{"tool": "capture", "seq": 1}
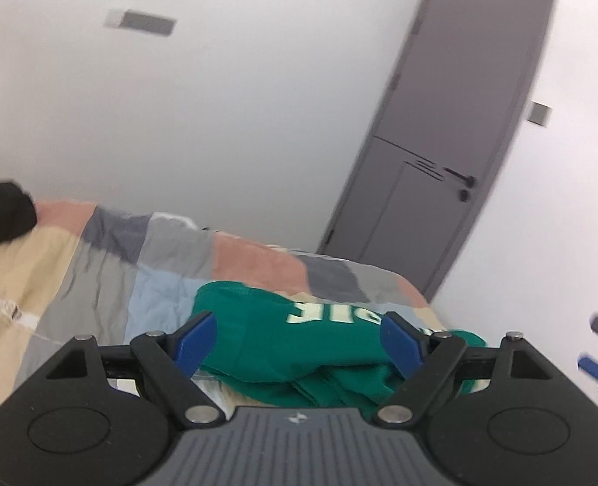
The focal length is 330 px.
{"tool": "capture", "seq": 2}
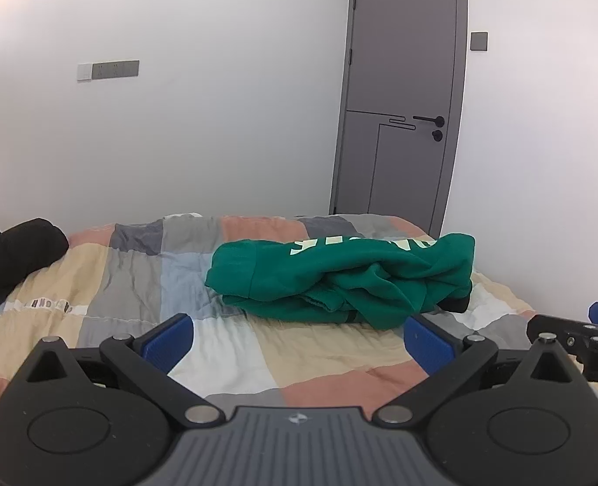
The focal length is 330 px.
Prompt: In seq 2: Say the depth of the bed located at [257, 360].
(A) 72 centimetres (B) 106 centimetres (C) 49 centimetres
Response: C

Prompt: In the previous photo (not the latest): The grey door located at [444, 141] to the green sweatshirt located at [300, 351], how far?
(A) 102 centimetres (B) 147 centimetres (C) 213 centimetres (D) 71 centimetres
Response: B

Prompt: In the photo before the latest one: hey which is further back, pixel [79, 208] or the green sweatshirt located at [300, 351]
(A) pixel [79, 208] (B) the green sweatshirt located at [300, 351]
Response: A

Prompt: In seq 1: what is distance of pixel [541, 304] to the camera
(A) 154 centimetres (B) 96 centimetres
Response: B

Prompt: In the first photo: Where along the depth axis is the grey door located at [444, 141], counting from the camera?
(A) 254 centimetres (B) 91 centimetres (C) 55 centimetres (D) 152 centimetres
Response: D

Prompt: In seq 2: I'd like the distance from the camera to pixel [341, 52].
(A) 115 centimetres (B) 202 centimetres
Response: B

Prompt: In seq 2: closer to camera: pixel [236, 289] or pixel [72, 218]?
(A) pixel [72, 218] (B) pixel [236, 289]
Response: B

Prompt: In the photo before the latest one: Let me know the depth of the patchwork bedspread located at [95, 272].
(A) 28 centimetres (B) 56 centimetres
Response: B

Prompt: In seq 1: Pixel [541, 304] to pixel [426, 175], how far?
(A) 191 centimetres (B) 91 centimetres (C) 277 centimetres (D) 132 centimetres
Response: B

